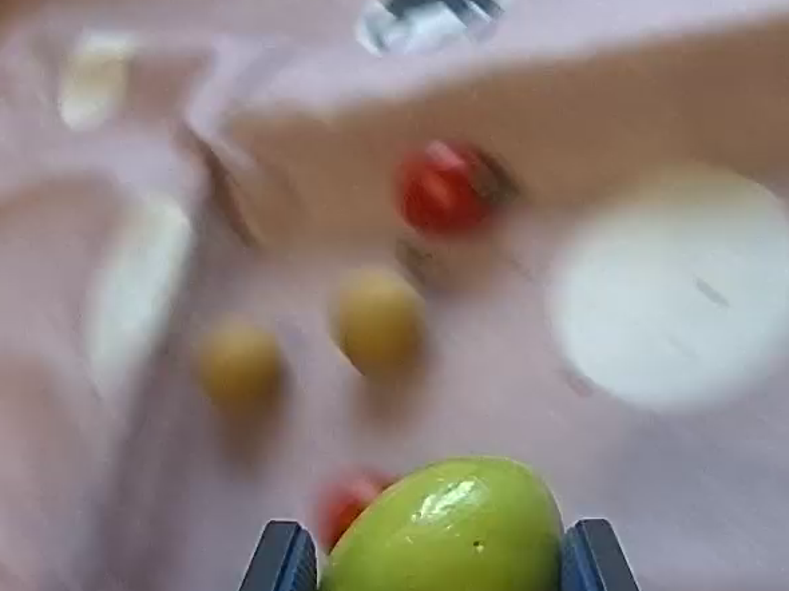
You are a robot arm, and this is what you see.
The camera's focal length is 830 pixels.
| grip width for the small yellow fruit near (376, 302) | 0.026 metres |
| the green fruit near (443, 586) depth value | 0.107 metres |
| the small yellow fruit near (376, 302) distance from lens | 0.226 metres |
